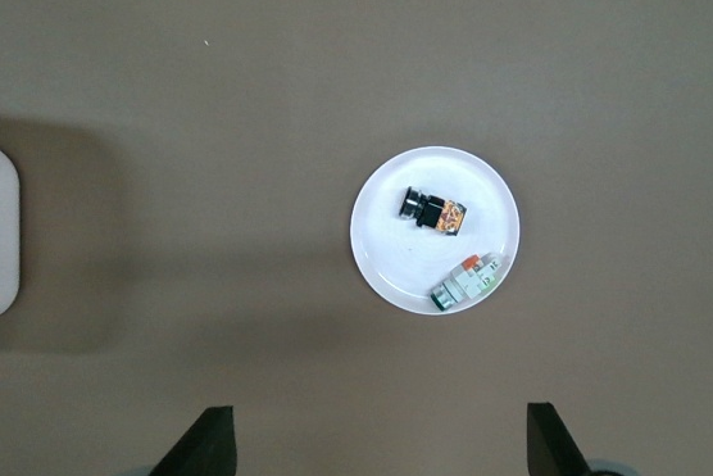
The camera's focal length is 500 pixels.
the white plate at [403, 257] sideways distance from gripper:
Right 0.3 cm
